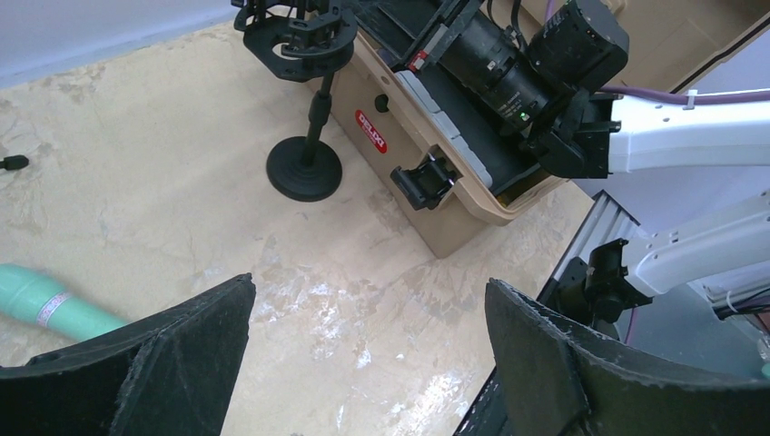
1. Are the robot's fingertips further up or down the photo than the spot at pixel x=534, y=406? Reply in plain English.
In the photo, the robot's fingertips appear further up.
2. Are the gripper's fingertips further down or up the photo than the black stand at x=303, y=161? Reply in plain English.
The gripper's fingertips are further down in the photo.
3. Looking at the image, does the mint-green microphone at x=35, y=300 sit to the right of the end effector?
No
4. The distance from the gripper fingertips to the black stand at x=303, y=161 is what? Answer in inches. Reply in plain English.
The black stand at x=303, y=161 lies roughly 17.2 inches from the fingertips.
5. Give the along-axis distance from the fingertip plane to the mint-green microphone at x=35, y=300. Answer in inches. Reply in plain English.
The forward distance from the fingertips along the gripper's axis to the mint-green microphone at x=35, y=300 is 4.2 inches.
